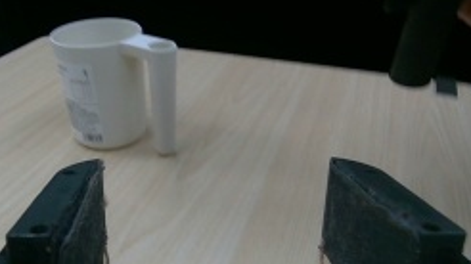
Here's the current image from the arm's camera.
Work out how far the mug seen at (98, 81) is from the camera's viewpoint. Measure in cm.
approx. 33.0cm
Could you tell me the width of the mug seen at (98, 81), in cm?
approx. 9.2cm
